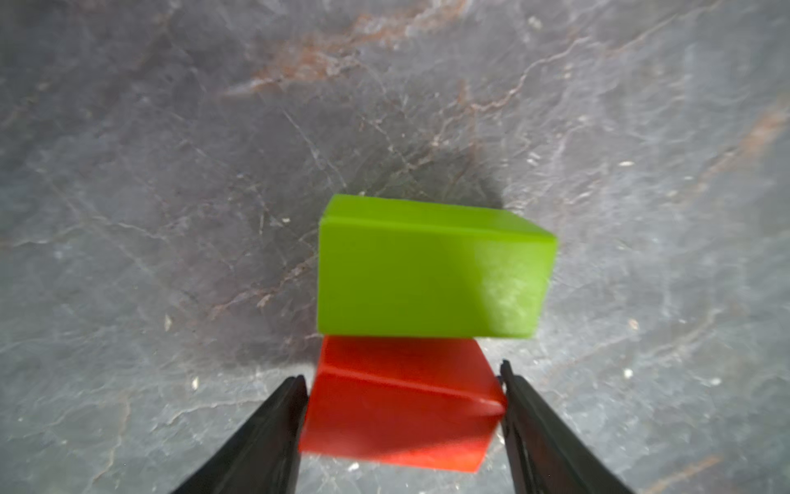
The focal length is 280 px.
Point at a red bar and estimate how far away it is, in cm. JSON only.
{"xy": [398, 411], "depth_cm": 7.7}
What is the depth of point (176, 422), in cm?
10.6
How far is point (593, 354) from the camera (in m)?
0.122
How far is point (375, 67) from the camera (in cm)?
8.1
